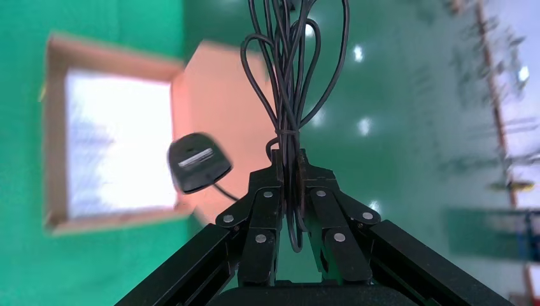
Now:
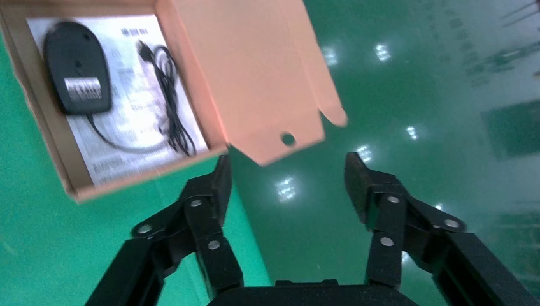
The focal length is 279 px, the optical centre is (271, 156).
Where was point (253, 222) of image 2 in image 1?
hidden
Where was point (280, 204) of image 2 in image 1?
hidden
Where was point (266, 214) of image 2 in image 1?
hidden
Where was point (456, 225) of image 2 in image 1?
on the gripper
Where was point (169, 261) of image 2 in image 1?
on the gripper
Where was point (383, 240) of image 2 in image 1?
on the gripper
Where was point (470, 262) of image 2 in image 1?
on the gripper
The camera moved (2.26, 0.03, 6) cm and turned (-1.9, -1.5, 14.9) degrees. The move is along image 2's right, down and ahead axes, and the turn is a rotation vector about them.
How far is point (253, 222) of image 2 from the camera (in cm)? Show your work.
Match in image 1: hidden, so can't triangulate
Depth by eye ≈ 43.2 cm
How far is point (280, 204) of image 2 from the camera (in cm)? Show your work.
Match in image 1: hidden, so can't triangulate
Depth by eye ≈ 46.8 cm
